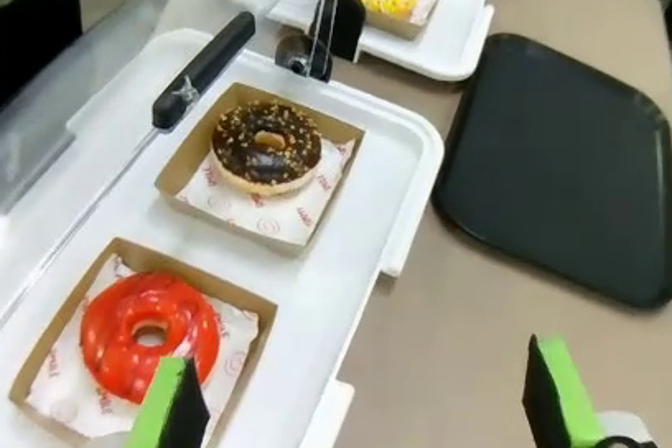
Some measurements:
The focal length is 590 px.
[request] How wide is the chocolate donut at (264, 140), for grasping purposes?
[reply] 9.1 cm
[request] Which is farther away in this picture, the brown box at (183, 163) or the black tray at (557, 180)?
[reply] The black tray, it's more distant.
